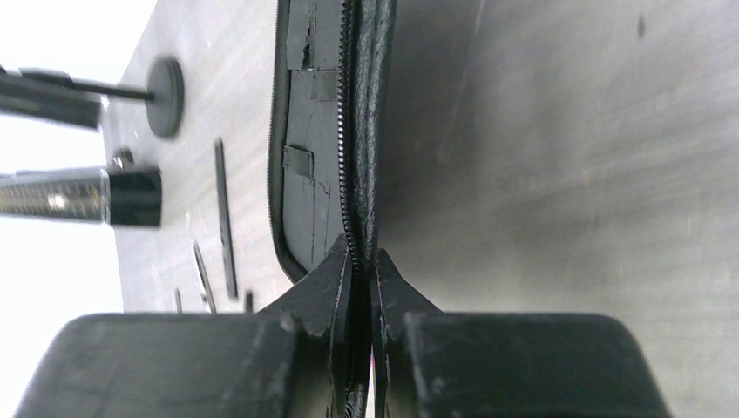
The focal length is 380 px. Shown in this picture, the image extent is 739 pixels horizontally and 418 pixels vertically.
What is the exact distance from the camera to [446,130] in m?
0.208

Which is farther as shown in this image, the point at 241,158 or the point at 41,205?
the point at 41,205

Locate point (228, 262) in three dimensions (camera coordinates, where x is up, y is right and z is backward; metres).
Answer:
(-0.057, -0.155, -0.407)

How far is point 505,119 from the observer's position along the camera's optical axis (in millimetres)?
185

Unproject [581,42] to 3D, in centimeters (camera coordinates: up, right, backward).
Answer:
(7.2, 8.9, -15.9)

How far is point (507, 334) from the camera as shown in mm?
33

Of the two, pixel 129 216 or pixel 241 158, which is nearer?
pixel 241 158

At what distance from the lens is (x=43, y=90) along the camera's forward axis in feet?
1.218

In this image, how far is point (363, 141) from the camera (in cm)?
9.9

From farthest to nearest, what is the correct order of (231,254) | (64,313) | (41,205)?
(64,313), (41,205), (231,254)

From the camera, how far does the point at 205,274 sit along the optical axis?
0.453 meters

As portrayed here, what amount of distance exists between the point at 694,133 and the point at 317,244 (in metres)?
0.190

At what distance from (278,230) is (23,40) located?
0.661 m

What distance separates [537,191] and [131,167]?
567 millimetres

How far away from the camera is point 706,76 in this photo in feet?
0.434

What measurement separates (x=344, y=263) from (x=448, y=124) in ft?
0.401

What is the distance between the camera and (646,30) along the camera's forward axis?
143mm

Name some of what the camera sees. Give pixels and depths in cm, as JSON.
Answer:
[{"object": "black zippered fabric pouch", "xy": [318, 131], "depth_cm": 22.1}, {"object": "long narrow black comb", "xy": [226, 219], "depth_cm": 40.5}, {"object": "silver scissors", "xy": [205, 282], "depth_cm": 45.7}, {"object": "grey wood-grain counter", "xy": [567, 174], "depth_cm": 16.6}]
